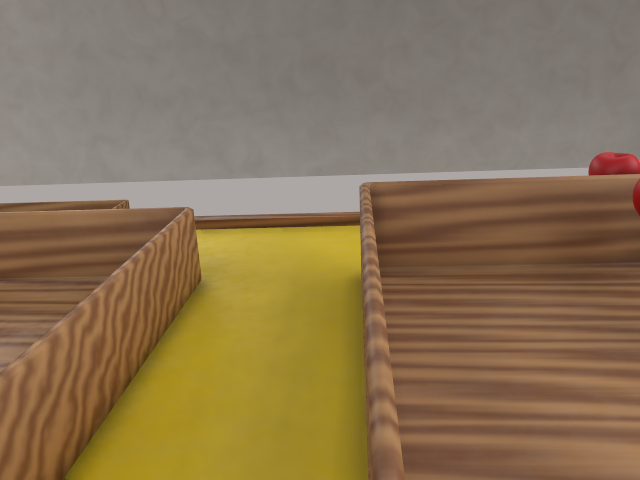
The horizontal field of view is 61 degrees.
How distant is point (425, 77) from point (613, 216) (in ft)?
20.022

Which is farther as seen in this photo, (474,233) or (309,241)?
(309,241)

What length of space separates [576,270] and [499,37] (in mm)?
6297

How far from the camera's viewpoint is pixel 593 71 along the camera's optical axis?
6.757 metres

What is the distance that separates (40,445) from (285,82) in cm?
679.1

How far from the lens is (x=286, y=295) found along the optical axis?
117.8 centimetres

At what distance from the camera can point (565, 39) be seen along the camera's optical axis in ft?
21.852

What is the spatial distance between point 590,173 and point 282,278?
750 mm

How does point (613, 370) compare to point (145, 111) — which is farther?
point (145, 111)

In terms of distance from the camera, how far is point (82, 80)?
7.165 metres

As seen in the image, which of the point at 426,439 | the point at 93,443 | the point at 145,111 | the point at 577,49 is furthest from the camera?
the point at 145,111

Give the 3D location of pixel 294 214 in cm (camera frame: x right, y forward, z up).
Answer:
(-8.0, 169.1, 8.0)

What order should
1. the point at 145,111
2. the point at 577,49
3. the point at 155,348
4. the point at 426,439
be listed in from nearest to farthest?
the point at 426,439 → the point at 155,348 → the point at 577,49 → the point at 145,111

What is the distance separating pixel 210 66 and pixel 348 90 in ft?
5.950

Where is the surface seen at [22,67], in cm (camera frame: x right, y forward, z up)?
(-393.2, 715.8, 228.0)

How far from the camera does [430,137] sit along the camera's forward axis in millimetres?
7130

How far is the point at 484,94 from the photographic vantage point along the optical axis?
6.920 metres

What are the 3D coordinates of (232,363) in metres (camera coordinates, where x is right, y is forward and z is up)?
(-0.148, 0.919, -0.210)

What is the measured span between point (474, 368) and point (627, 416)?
0.691 ft

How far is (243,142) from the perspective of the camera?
23.941 feet

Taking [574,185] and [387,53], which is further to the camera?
[387,53]

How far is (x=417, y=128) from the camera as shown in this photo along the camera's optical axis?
710.3 centimetres

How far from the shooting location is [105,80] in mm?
7147
